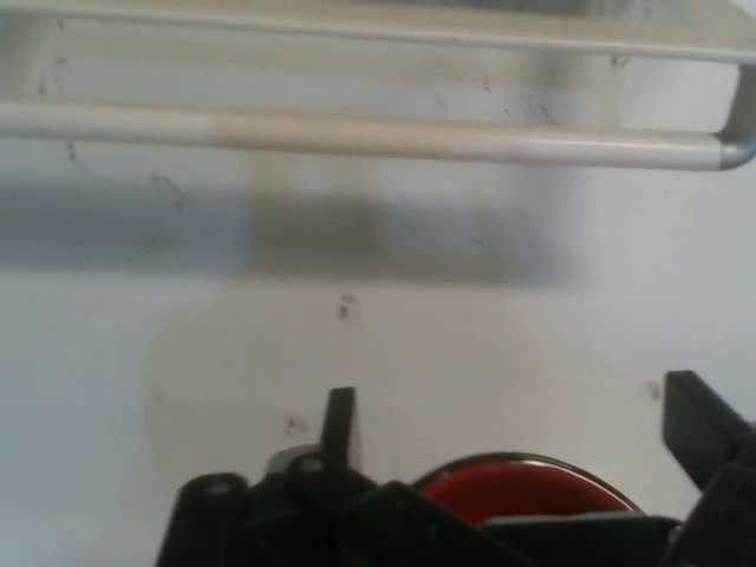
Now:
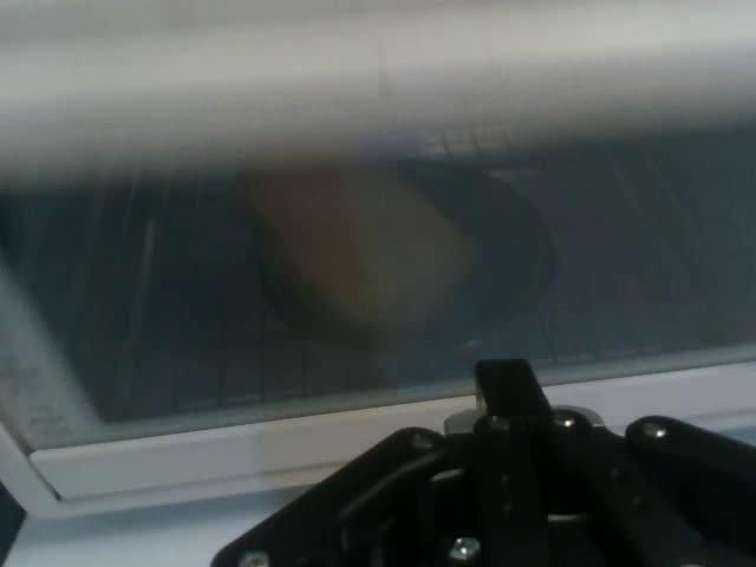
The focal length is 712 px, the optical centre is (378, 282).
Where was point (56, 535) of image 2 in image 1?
out of view
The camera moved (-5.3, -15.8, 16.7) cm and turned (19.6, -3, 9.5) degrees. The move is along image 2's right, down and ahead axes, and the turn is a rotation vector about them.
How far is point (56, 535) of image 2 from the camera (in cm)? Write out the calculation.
Match in image 1: out of view, so can't triangulate
Estimated depth ≈ 38.3 cm
